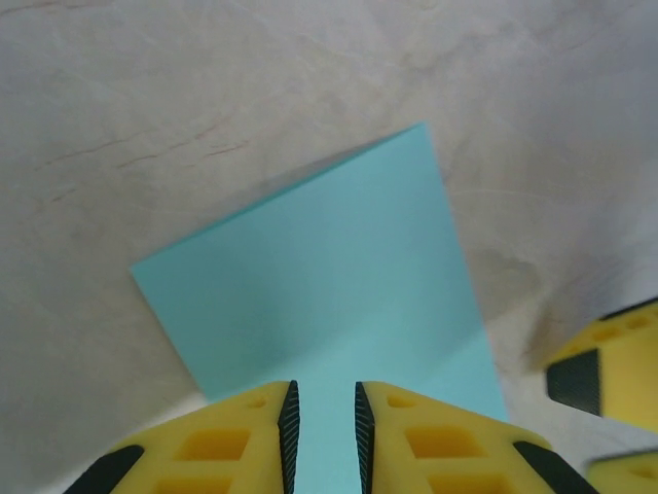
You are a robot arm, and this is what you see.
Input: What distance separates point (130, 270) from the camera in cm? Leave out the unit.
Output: 8.9
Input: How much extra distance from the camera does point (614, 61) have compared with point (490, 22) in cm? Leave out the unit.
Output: 4.0
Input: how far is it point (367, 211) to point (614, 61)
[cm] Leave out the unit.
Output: 14.7
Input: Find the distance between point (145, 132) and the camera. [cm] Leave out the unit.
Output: 8.8
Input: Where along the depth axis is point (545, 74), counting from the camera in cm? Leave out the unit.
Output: 15.3
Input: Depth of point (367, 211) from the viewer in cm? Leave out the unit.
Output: 11.9
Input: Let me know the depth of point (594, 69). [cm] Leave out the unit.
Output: 17.0
